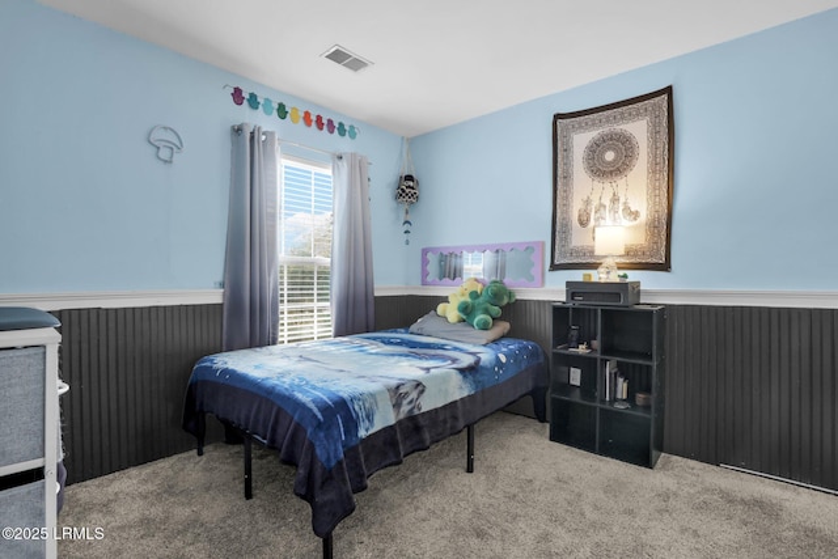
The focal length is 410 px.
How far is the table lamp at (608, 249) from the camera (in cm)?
266.2
